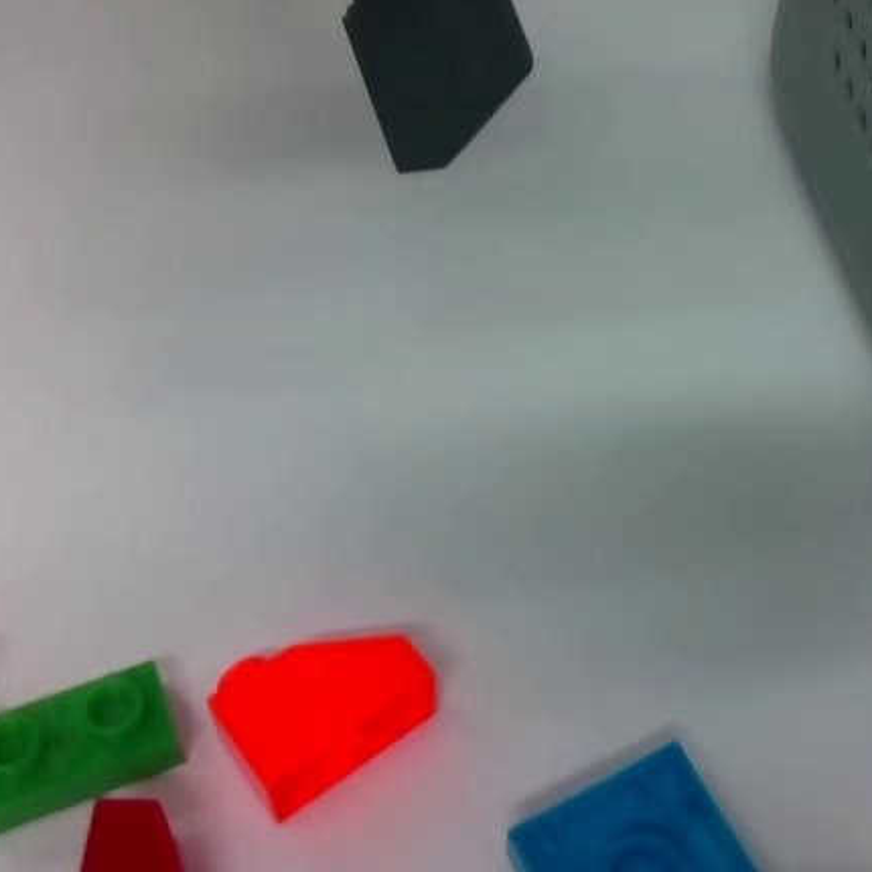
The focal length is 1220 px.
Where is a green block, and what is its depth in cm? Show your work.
Pixel: (57, 751)
Opposite edges: (49, 695), (85, 799)
Size in pixels = √((85 − 49)² + (799 − 695)²) = 110 px
Real size ≈ 1.7 cm
Depth = focal length × real size / size in pixels = 1220 × 1.7 / 110 = 18.9 cm
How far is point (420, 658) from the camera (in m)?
0.201
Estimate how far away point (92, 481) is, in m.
0.231
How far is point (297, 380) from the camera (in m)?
0.251
